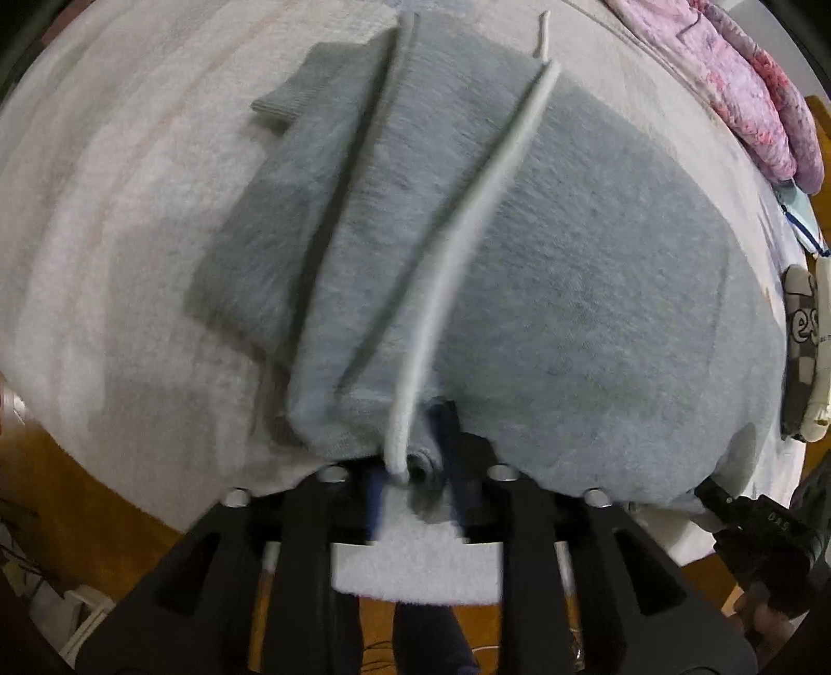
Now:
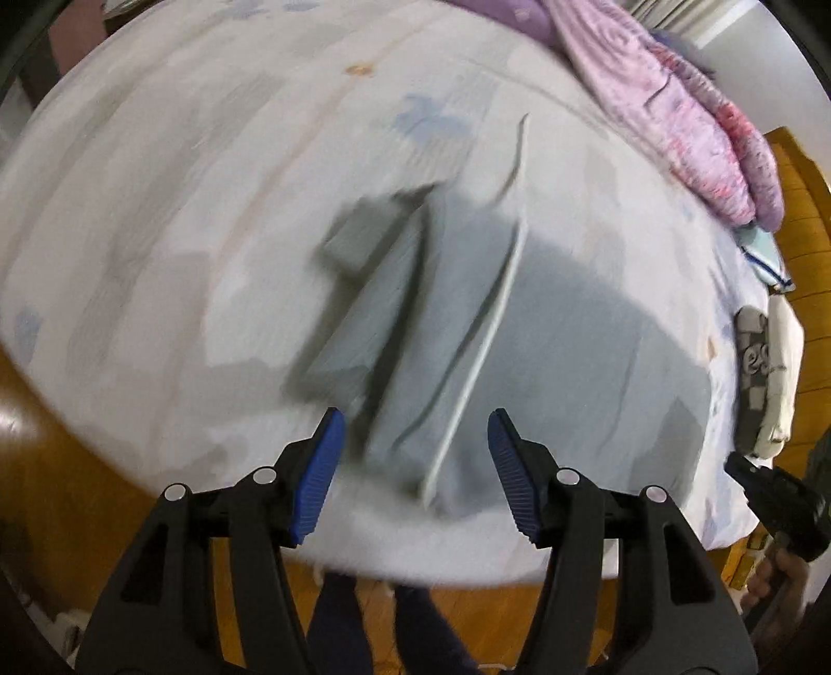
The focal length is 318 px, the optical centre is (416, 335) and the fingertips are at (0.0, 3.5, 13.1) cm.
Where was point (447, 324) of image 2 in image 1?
[428, 160]
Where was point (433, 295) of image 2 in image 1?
[400, 111]
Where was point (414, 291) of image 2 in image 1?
[370, 116]
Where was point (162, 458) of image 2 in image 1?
[63, 410]
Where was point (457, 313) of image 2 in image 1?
[446, 145]
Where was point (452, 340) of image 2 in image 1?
[436, 188]
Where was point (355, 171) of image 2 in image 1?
[319, 36]
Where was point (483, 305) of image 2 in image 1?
[495, 139]
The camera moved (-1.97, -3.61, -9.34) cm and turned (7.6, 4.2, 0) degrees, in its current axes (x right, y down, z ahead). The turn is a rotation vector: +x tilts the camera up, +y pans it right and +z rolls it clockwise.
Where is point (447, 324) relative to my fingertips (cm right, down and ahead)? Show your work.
Same point in image 1: (428, 160)
Lens distortion: significant, but it mostly cancels in the depth
Corrected for the turn = (428, 160) rotated by (-7.6, -4.2, 0) degrees = (405, 212)
Shift in y = 212 - 324 = -112 px
Pixels from centre = 212 - 335 = -123 px
Depth = (focal length × move down - pixels from centre × move ahead) / shift = (318 × (-3.61) - (-123) × (-9.34)) / (-112) = (-1147.98 - 1148.82) / (-112) = -2296.8 / (-112) = 20.5 cm
Right of the camera = (x - centre x) × depth / focal length = (447 - 416) × 20.5 / 318 = 2.0 cm
Down from the camera = (y - centre y) × depth / focal length = (324 - 335) × 20.5 / 318 = -0.7 cm
Offset = (right, down, depth) - fingertips = (2.0, -0.7, 20.5) - (0.0, 3.5, 13.1) = (2.0, -4.2, 7.4) cm
If I closed now, would that point be between the fingertips? no
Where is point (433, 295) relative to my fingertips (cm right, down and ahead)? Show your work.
Same point in image 1: (400, 111)
Lens distortion: too large to triangulate
Depth ≈ 19.7 cm
Right of the camera = (x - centre x) × depth / focal length = (433 - 416) × 19.7 / 318 = 1.1 cm
Down from the camera = (y - centre y) × depth / focal length = (295 - 335) × 19.7 / 318 = -2.5 cm
Offset = (right, down, depth) - fingertips = (1.1, -2.5, 19.7) - (0.0, 3.5, 13.1) = (1.1, -6.0, 6.6) cm
If I closed now, would that point be between the fingertips? no
